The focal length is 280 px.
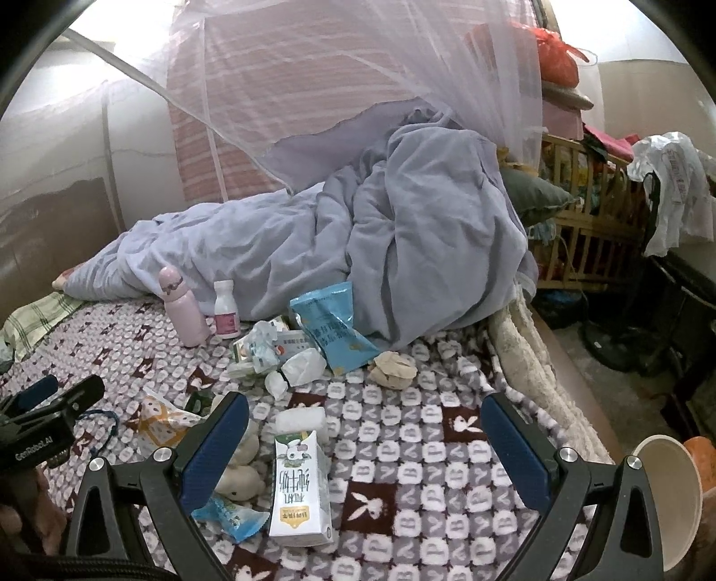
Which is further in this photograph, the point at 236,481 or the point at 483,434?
the point at 483,434

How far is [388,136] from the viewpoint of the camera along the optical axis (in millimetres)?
423

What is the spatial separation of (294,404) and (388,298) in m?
0.191

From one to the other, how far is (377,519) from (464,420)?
0.151 metres

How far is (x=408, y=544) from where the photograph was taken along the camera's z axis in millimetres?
174

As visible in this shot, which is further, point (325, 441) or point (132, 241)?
point (132, 241)

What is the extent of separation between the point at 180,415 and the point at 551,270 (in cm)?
121.7

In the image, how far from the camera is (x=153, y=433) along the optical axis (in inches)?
8.71

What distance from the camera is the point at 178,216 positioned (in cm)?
82.9

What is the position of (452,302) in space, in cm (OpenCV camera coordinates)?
(11.8, -1.9, 34.1)

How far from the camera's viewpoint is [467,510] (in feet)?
0.639

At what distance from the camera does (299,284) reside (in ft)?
1.276

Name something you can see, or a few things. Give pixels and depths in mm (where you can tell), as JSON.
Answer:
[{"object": "white bowl-like container", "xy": [671, 496]}, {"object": "white milk carton", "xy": [300, 487], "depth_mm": 208}, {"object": "blue snack bag", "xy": [331, 326], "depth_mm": 369}]

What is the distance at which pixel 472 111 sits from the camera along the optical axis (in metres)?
0.358

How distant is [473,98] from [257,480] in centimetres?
63.9

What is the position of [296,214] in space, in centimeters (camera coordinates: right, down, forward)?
(-11.2, -18.0, 45.2)

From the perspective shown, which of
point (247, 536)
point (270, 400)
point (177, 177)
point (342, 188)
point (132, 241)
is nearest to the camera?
point (247, 536)

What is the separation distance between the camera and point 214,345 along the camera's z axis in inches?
18.95
